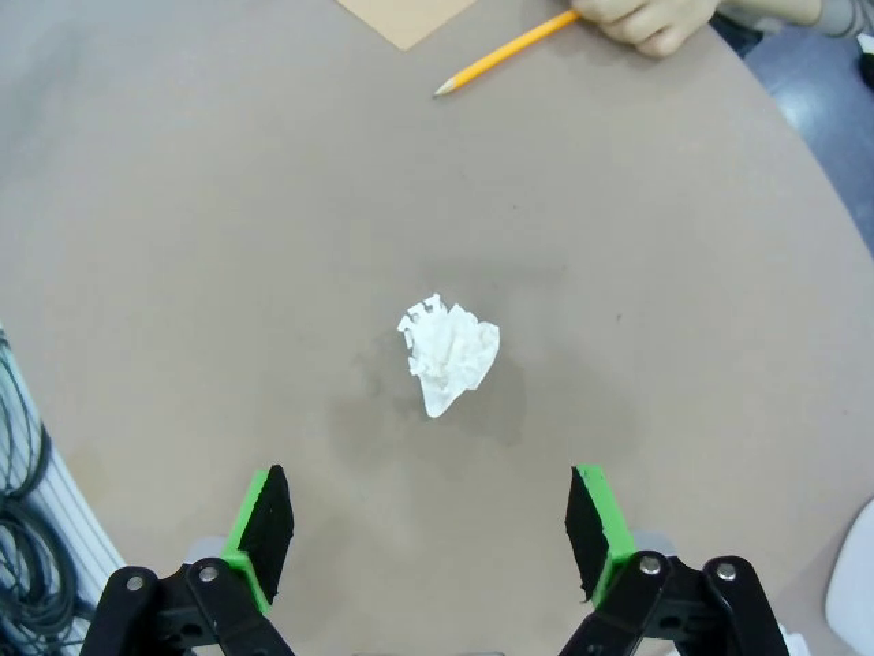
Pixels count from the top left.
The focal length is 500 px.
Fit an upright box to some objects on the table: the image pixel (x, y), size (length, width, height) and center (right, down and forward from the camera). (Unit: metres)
- crumpled white tissue: [452, 351]; [0.059, 0.050, 0.040]; [0.001, 0.017, 0.265] m

